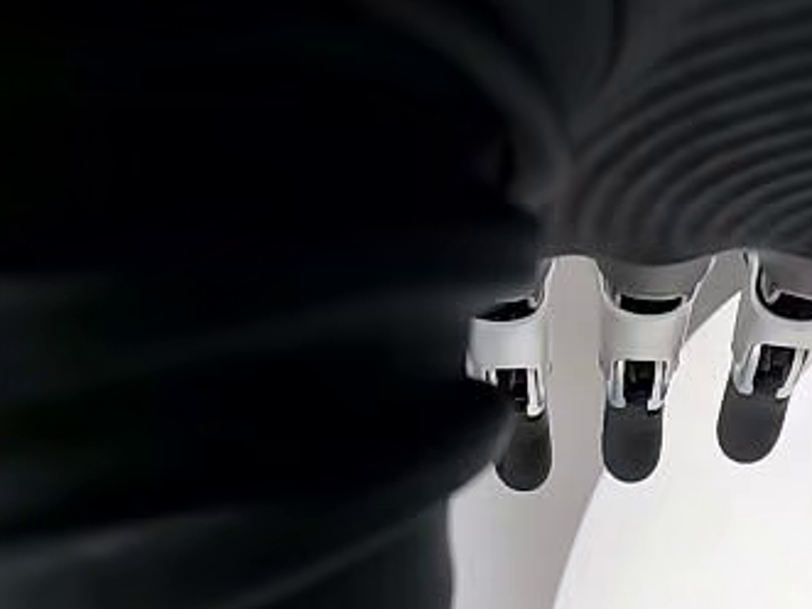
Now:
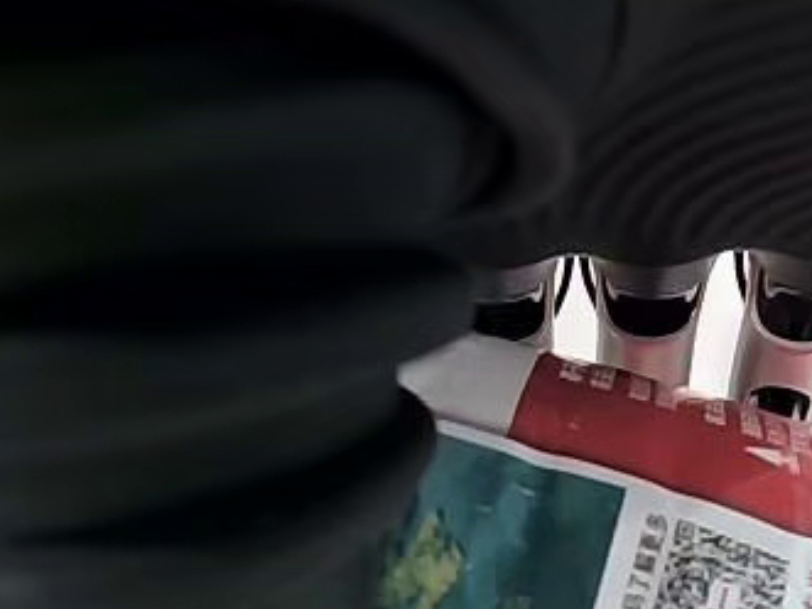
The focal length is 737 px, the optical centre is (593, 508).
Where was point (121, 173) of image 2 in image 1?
on the gripper
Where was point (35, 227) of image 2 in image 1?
on the gripper
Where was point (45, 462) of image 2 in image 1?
on the gripper
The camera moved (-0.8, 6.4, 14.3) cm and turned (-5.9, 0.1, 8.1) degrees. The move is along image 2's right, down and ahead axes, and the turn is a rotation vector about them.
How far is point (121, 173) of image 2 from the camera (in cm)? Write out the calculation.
Same point in image 1: it moves with the camera, so can't triangulate
Depth ≈ 3.6 cm
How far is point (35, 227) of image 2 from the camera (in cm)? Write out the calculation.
Same point in image 1: it moves with the camera, so can't triangulate
Depth ≈ 3.7 cm
